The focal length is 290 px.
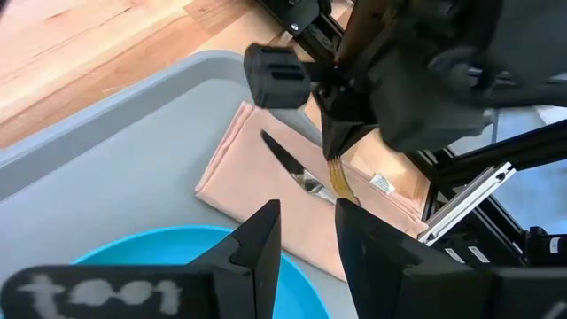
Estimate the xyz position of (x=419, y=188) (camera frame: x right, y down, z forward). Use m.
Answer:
(0.203, 0.039, 0.432)

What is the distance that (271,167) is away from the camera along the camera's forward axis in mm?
296

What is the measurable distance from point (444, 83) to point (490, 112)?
3.2cm

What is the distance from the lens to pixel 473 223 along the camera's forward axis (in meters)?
0.465

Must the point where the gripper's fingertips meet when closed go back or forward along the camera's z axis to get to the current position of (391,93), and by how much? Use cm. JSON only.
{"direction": "forward", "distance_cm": 5.7}

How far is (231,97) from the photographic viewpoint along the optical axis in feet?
0.990

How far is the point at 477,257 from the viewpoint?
0.502 m

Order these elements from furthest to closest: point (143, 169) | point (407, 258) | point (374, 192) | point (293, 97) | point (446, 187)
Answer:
point (446, 187), point (374, 192), point (143, 169), point (293, 97), point (407, 258)

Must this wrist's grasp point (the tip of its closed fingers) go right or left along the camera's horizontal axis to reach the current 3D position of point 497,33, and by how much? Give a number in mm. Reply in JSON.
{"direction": "right", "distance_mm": 69}

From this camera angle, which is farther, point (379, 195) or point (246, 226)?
point (379, 195)

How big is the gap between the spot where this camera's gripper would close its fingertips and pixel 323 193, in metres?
0.211

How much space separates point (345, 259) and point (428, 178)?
0.413 m

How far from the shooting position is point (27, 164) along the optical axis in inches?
7.46

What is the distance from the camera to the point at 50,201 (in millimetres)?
197

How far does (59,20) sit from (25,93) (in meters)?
0.074

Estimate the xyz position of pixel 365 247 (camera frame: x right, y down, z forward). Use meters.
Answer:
(0.022, 0.023, 0.077)

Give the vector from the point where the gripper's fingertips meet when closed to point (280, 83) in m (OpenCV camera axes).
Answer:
(-0.013, -0.066, 0.063)

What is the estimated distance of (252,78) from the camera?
7.12 inches

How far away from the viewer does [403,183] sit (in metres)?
0.416

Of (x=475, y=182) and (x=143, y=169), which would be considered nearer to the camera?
(x=143, y=169)

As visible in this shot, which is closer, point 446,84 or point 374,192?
point 446,84

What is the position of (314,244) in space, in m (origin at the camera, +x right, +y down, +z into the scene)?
(0.030, 0.083, 0.292)

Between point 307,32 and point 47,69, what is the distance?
0.283 meters

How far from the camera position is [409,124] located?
158mm

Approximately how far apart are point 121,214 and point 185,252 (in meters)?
0.056

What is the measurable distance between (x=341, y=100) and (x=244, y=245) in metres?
0.157

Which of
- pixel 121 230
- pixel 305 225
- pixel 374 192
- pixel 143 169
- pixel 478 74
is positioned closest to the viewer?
pixel 478 74
